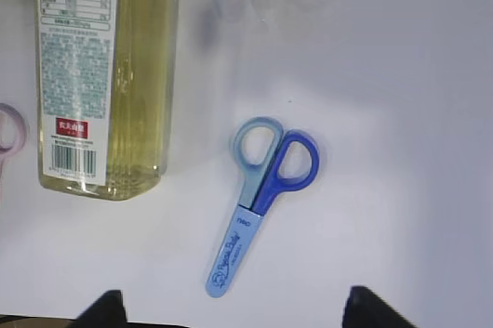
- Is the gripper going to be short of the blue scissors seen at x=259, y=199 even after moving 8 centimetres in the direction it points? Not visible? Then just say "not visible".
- yes
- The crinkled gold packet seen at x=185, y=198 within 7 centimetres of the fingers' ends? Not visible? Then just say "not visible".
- not visible
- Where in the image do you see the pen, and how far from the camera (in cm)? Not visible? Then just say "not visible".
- not visible
